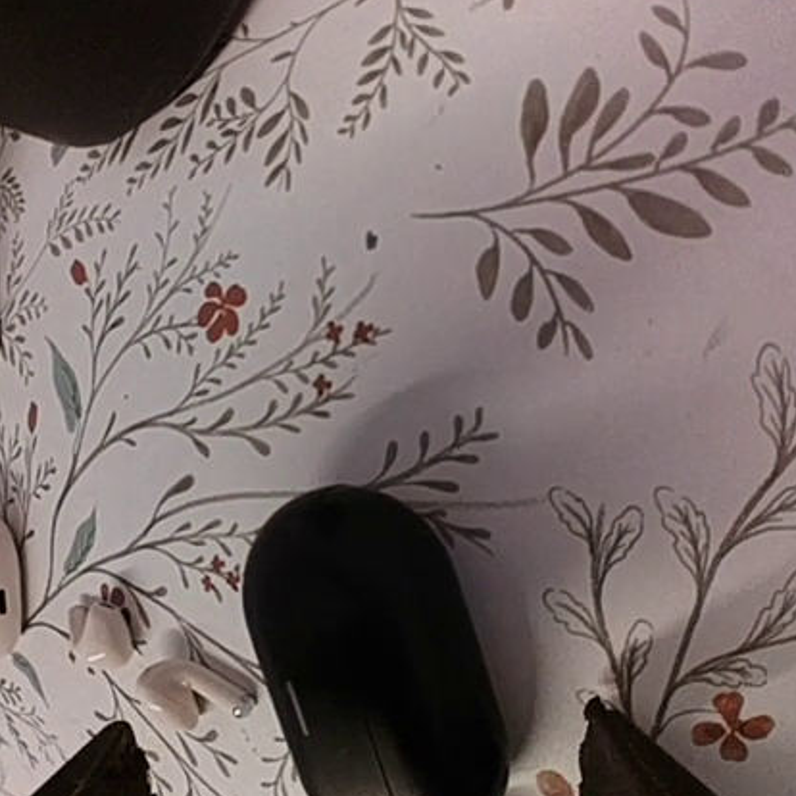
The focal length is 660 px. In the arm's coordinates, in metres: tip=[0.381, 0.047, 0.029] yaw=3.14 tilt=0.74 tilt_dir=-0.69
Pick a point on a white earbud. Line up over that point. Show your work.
White earbud: pixel (170, 687)
Spot straight below the gripper: (366, 753)
Error right in the image ≈ -0.064 m
Error up in the image ≈ -0.009 m (measured parallel to the ground, though from here the point appears above the landing spot)
Image right, in the arm's axes = (cos(yaw), sin(yaw)) = (cos(3.14), sin(3.14)) = (-1.000, 0.002)
Image up, in the arm's axes = (-sin(yaw), cos(yaw)) = (-0.002, -1.000)
Move = error right * image right + error up * image up = -0.064 * (-1.000, 0.002) + (-0.009) * (-0.002, -1.000) = (0.064, 0.009) m
Goal = tip + move = (0.381, 0.047) + (0.064, 0.009) = (0.445, 0.056) m
Distance to move = sqrt(0.064^2 + 0.009^2) = 0.065 m
Lined up to begin with (within 0.02 m)? 0.065 >= 0.02, so no
